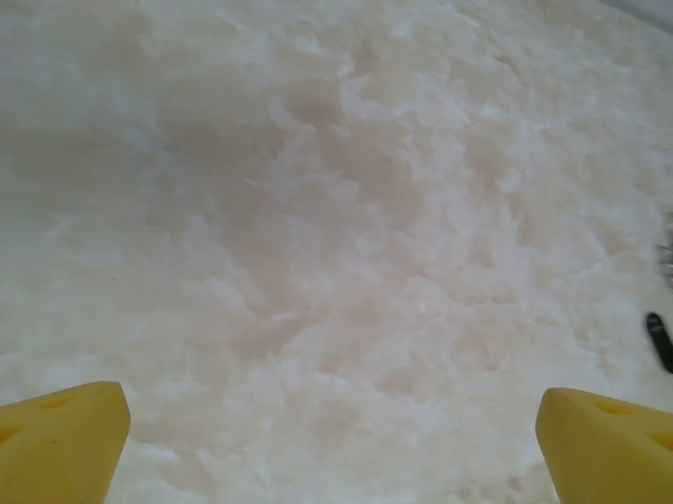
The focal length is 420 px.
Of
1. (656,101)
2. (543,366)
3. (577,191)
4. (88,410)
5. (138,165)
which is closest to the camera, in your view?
(88,410)

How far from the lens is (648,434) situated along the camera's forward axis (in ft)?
0.229

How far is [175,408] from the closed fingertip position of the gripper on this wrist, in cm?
13.3

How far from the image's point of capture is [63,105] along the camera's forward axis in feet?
0.687

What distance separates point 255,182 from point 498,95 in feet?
0.692

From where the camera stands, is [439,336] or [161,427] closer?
[161,427]

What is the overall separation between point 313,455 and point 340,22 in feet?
0.896

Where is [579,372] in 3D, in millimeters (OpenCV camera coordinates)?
(176, 82, 288)

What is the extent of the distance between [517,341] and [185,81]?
0.264 meters

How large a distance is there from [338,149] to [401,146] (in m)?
0.046

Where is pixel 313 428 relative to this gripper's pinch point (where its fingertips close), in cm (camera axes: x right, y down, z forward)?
(-0.9, 5.7, 12.3)

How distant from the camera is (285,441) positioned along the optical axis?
0.211 m

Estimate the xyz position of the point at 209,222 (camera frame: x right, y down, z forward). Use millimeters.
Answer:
(-64, -18, 222)

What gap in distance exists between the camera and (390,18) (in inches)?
11.77

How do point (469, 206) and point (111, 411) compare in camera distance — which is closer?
point (111, 411)

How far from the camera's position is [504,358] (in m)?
0.268

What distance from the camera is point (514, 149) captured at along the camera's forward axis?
31.3cm

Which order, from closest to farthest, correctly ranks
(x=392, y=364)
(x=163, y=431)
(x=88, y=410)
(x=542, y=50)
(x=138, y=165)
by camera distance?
(x=88, y=410) < (x=163, y=431) < (x=138, y=165) < (x=392, y=364) < (x=542, y=50)

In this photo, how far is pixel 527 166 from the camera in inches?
12.35

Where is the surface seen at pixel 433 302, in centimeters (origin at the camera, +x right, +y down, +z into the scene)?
(6.5, 3.0, 25.9)

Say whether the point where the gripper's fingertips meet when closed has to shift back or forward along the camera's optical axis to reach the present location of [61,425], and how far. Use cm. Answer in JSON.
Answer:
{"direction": "back", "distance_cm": 2.0}

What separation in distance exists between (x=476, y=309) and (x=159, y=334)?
19.2 cm

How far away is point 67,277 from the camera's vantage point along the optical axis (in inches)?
7.61

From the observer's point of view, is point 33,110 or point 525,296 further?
point 525,296

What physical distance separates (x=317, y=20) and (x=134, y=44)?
118mm

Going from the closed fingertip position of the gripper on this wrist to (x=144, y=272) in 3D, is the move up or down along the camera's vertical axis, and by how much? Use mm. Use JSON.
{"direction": "up", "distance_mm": 26}

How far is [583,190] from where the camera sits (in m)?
0.330
